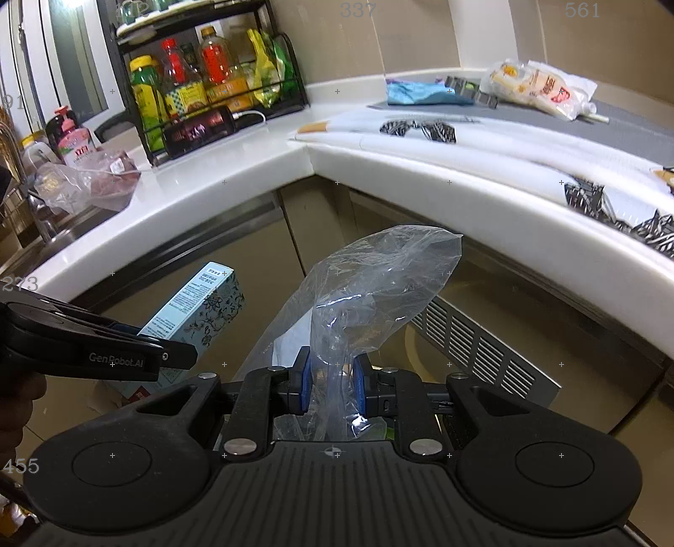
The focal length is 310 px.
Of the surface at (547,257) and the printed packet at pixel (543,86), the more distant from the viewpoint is the printed packet at pixel (543,86).
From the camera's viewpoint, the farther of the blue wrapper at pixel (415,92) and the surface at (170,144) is the surface at (170,144).
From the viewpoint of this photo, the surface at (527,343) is 21 cm away.
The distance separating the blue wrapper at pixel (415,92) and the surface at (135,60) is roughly 62 cm.
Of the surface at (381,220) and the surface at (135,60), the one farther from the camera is the surface at (135,60).
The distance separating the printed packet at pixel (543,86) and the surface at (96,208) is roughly 90 cm.
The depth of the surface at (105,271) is 29 cm.
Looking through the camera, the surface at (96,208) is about 57 cm away.
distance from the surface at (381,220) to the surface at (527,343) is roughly 19 cm
